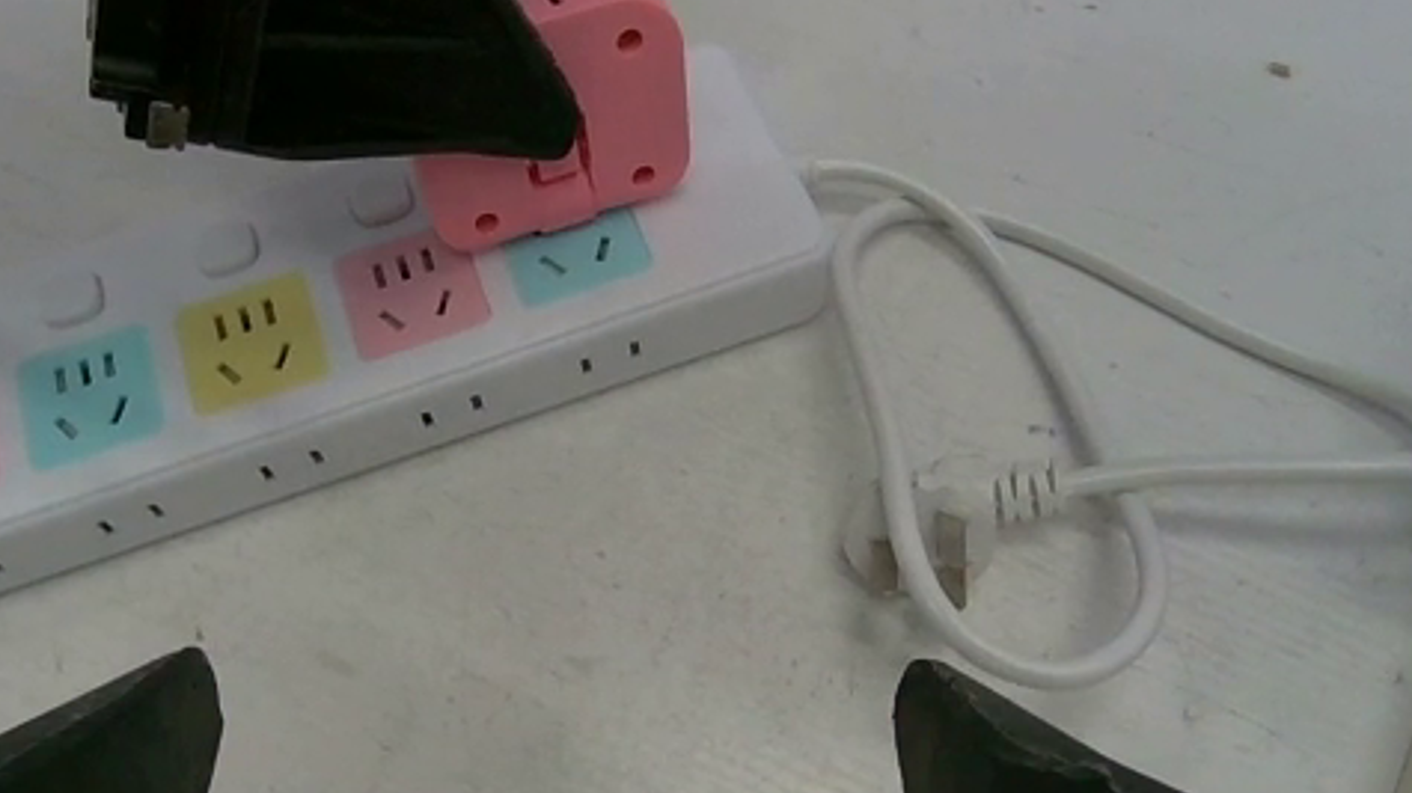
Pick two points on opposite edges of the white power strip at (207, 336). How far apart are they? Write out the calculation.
True span ≈ 7.9 cm
Opposite edges: (170, 223), (262, 502)
Span in pixels = √((262 - 170)² + (502 - 223)²) = 294 px
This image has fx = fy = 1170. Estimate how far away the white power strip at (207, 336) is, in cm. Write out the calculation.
Distance = focal length · true span / span in pixels = 1170 · 7.9 / 294 = 31.4 cm
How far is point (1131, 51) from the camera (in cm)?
33.8
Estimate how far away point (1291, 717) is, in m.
0.259
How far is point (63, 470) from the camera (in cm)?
27.9
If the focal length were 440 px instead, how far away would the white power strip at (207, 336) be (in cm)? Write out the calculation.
Distance = focal length · true span / span in pixels = 440 · 7.9 / 294 = 11.8 cm
